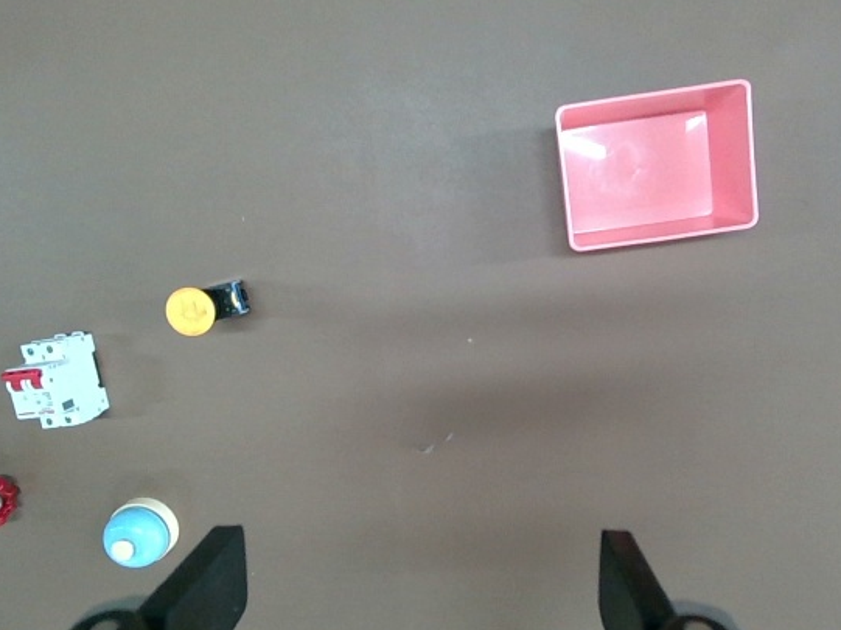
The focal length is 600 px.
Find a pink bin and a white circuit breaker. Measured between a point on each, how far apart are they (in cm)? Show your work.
Pink bin: pixel (656, 164), depth ≈ 51.3 cm
White circuit breaker: pixel (55, 389), depth ≈ 50.6 cm
Offset across the image ≈ 54.7 cm
Depth offset = 51.3 - 50.6 = 0.7 cm
Total distance = √(offset across the image² + depth offset²) = √(54.7² + 0.7²) = 54.7 cm
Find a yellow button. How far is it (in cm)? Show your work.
Location: (190, 308)
Edges: (167, 311), (215, 311)
Size in pixels = 215 - 167 = 48 px
Physical size ≈ 3.7 cm
Depth = focal length · physical size / size in pixels = 600 · 3.7 / 48 = 46.2 cm
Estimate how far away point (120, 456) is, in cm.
57.8
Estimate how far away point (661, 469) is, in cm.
56.4
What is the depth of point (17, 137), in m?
0.53
